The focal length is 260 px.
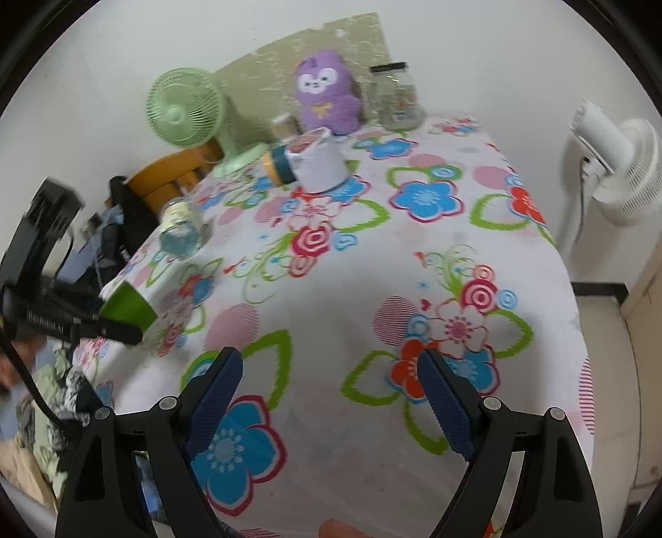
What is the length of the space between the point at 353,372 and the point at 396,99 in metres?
0.452

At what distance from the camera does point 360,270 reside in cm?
20.7

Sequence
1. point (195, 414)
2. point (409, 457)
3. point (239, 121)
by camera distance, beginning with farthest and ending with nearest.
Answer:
point (239, 121), point (409, 457), point (195, 414)

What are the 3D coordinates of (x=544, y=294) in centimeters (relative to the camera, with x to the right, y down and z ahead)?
(15.6, 0.8, 13.6)

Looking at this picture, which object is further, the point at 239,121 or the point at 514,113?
the point at 239,121

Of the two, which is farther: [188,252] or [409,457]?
[188,252]

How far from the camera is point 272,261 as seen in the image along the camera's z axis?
0.831 feet

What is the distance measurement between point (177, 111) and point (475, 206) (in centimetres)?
58.7

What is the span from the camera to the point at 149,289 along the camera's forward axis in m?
0.315

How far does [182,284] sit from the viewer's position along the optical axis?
28.7cm

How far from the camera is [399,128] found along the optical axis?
0.406 m

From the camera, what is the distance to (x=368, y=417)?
0.427ft

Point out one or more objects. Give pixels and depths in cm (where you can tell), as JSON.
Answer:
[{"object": "cup", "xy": [128, 306], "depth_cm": 17.1}, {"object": "green fan", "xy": [186, 112], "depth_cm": 39.6}, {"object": "lidded jar", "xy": [395, 97], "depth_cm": 36.0}, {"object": "white fan", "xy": [617, 170]}, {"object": "purple plush", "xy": [325, 93], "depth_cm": 42.4}]

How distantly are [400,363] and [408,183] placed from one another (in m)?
0.215

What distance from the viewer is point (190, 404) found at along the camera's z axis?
0.069 m

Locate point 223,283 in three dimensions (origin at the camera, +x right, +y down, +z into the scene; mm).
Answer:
(-114, 0, 257)

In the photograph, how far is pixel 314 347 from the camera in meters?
0.173

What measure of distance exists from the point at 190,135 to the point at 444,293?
60.2cm
